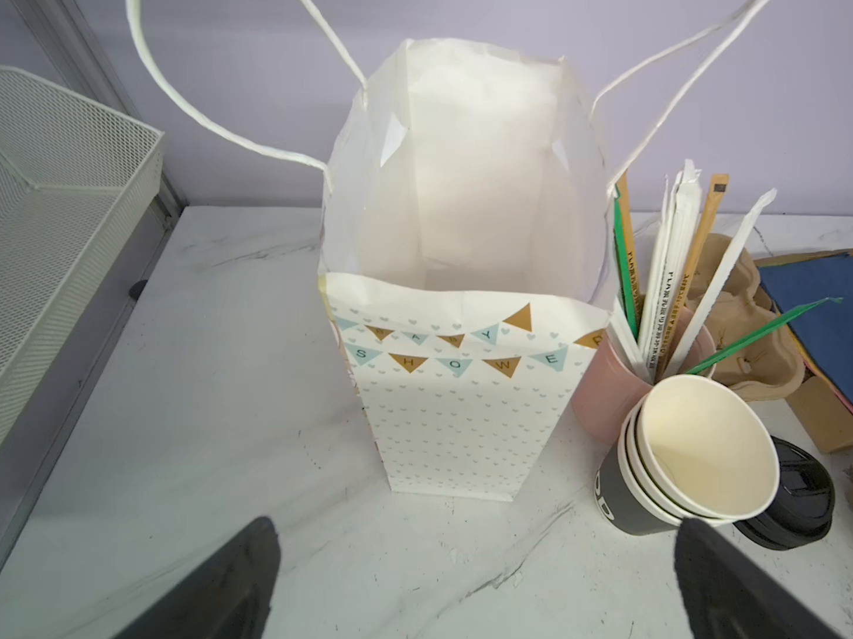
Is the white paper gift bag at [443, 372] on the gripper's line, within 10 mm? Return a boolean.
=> false
